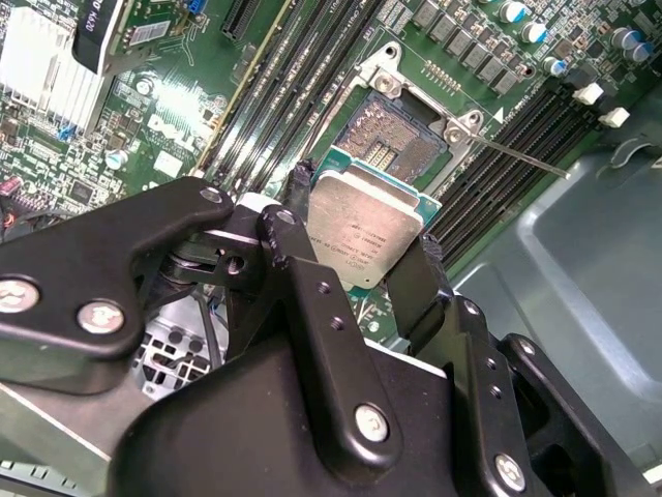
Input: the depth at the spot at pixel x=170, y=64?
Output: 20.1 cm
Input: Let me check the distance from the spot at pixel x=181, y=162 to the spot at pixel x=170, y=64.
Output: 5.1 cm
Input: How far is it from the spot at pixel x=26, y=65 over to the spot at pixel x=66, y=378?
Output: 20.1 cm
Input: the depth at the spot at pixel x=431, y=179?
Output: 23.1 cm
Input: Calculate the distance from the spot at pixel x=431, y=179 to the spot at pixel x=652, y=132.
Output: 10.6 cm
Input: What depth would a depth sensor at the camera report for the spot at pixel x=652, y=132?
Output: 19.5 cm
